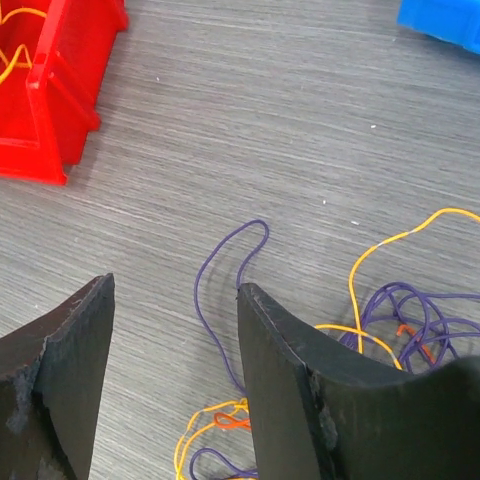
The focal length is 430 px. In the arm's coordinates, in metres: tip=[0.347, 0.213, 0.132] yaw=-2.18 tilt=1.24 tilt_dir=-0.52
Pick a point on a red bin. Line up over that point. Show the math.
Red bin: pixel (51, 115)
Spot straight below the gripper: (229, 335)
Offset right in the picture ≈ -0.096 m
Offset up in the picture ≈ 0.128 m
Picture right, in the arm's axes = (cos(yaw), sin(yaw)) = (cos(-2.18), sin(-2.18)) = (-0.572, -0.820)
Picture up, in the arm's axes = (-sin(yaw), cos(yaw)) = (0.820, -0.572)
Move = offset right × picture right + offset up × picture up = -0.096 × (-0.572, -0.820) + 0.128 × (0.820, -0.572) = (0.160, 0.006) m
Target = tip + move = (0.347, 0.213) + (0.160, 0.006) = (0.507, 0.219) m
Length of the move = √(0.160² + 0.006²) = 0.160 m
Already lined up (within 0.02 m)? 0.160 ≥ 0.02, so no
